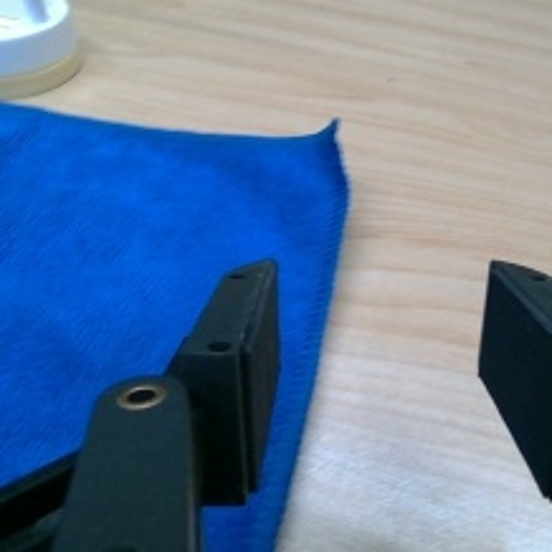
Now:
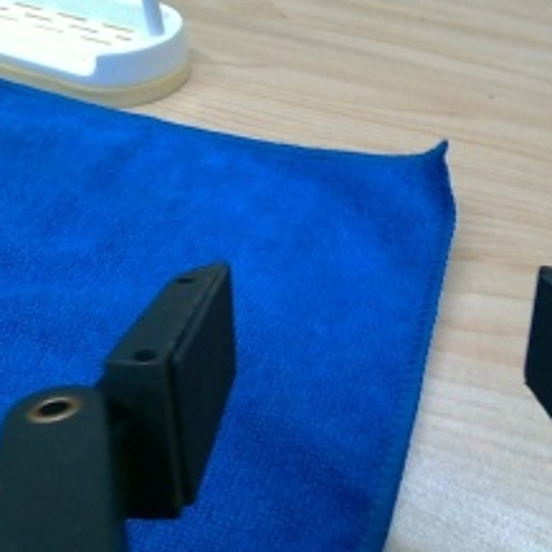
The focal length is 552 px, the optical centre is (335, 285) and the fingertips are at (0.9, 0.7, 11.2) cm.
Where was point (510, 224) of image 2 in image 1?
[407, 200]
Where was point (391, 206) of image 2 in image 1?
[288, 187]
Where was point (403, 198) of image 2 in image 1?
[299, 179]
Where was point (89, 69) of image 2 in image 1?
out of view
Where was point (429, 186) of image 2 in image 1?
[323, 165]
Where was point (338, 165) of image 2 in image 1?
[235, 150]
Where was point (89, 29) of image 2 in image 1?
out of view
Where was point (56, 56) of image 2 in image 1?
out of view
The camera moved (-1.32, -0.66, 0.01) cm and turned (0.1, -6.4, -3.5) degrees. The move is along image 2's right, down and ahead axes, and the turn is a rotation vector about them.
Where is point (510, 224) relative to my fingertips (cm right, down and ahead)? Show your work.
In image 1: (407, 200)
Lens distortion: small
With the camera's turn undone = (407, 200) rotated by (-0.1, 6.4, 3.5) degrees = (476, 206)
Shift in x = 476 − 510 = -34 px
Pixels from centre = 476 − 335 = 141 px
Depth = (focal length × move right − pixels from centre × move ahead) / shift = (552 × (-1.32) − 141 × 0.01) / (-34) = (-728.64 − 1.41) / (-34) = -730.05 / (-34) = 21.5 cm
Right of the camera = (x − centre x) × depth / focal length = (510 − 335) × 21.5 / 552 = 6.8 cm
Down from the camera = (y − centre y) × depth / focal length = (224 − 285) × 21.5 / 552 = -2.4 cm
Offset = (right, down, depth) − fingertips = (6.8, -2.4, 21.5) − (0.9, 0.7, 11.2) = (5.9, -3.1, 10.3) cm
Between the fingers? no
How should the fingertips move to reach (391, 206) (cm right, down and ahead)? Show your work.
In image 1: (288, 187)
Lens distortion: small
With the camera's turn undone = (288, 187) rotated by (-0.1, 6.4, 3.5) degrees = (356, 187)
Shift in x = 356 − 391 = -35 px
Pixels from centre = 356 − 335 = 21 px
Depth = (focal length × move right − pixels from centre × move ahead) / shift = (552 × (-1.32) − 21 × 0.01) / (-35) = (-728.64 − 0.21) / (-35) = -728.85 / (-35) = 20.8 cm
Right of the camera = (x − centre x) × depth / focal length = (391 − 335) × 20.8 / 552 = 2.1 cm
Down from the camera = (y − centre y) × depth / focal length = (206 − 285) × 20.8 / 552 = -3.0 cm
Offset = (right, down, depth) − fingertips = (2.1, -3.0, 20.8) − (0.9, 0.7, 11.2) = (1.2, -3.7, 9.6) cm
Between the fingers? no
